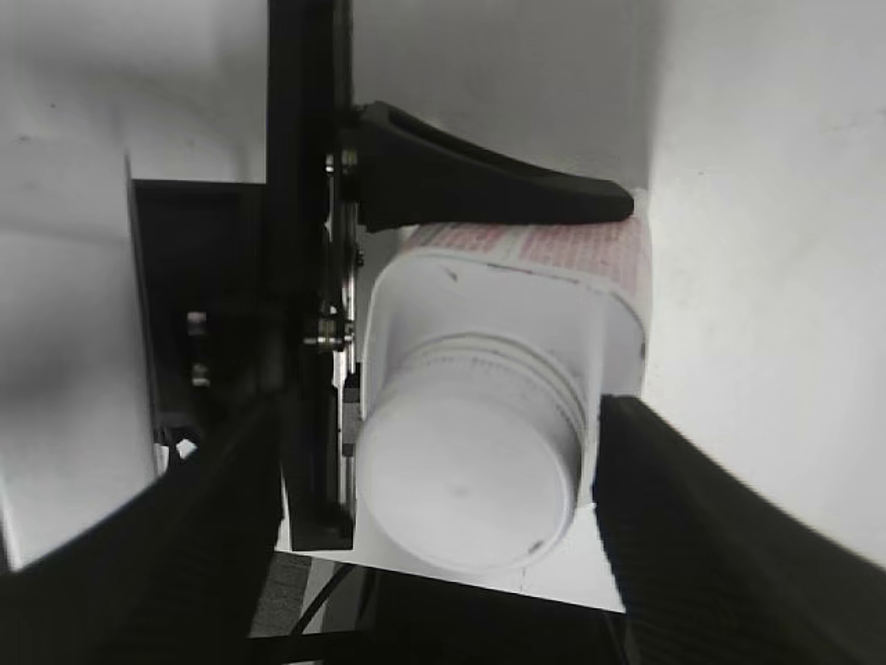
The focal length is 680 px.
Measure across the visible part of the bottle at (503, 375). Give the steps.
Real size: about 7.3 cm
Endpoints: (488, 571), (515, 227)
Size in the image = sqrt((515 - 488)^2 + (571 - 227)^2) = 345 px
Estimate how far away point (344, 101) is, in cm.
17.1
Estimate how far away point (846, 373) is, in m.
0.223
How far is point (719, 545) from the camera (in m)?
0.075
